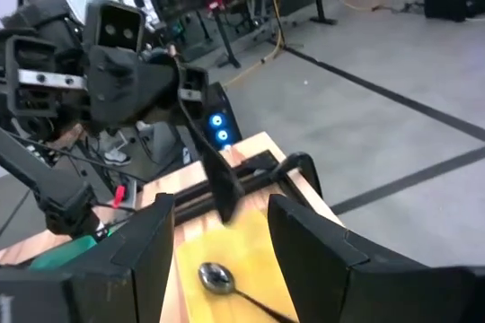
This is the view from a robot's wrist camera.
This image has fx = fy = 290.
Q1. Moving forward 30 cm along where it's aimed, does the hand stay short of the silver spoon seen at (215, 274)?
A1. No.

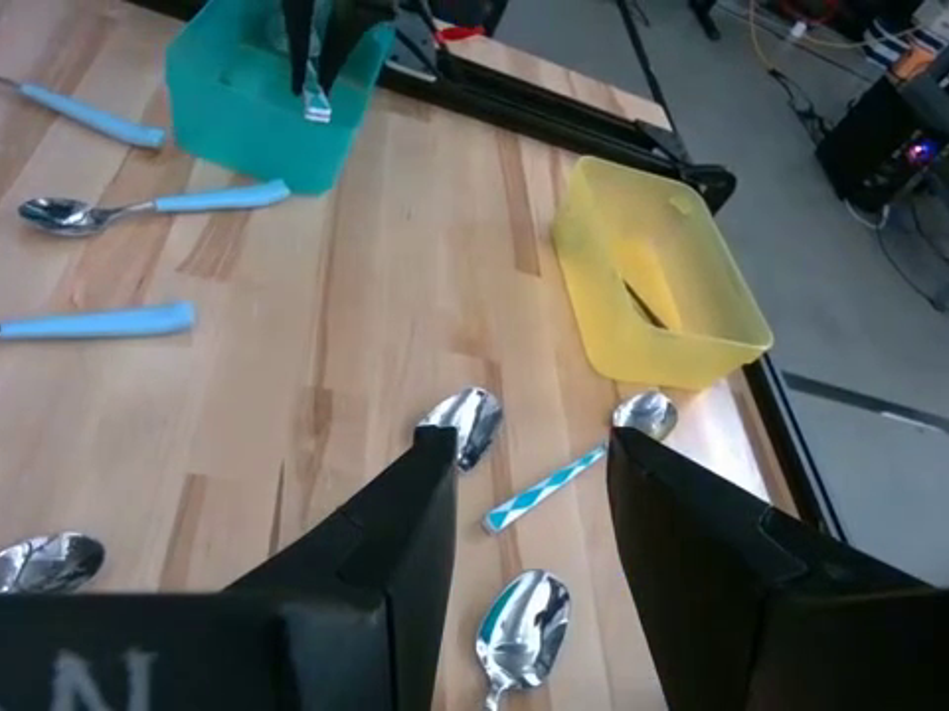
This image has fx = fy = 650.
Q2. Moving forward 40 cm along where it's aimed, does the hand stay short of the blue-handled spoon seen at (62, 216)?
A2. No.

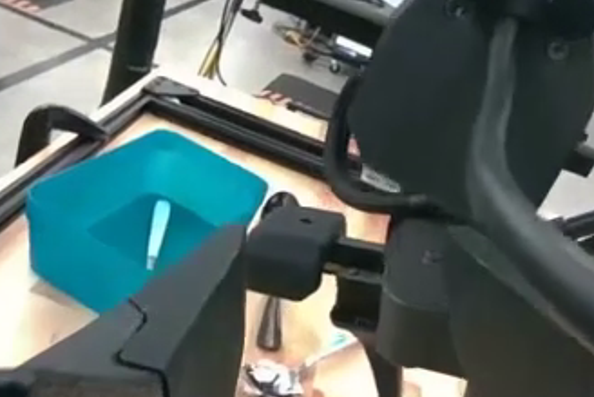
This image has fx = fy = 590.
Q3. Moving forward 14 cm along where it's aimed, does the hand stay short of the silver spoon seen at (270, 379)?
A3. Yes.

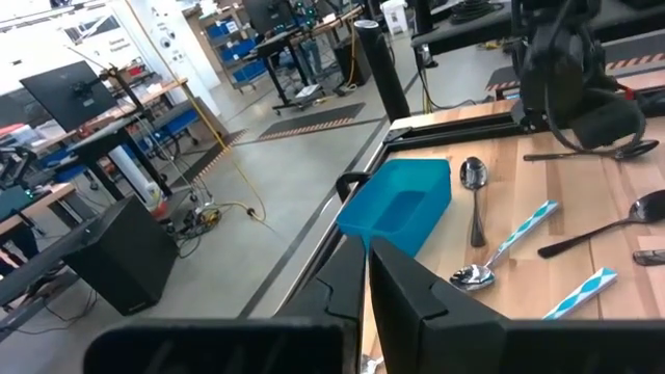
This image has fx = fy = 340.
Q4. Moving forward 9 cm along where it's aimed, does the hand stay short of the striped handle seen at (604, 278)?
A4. Yes.

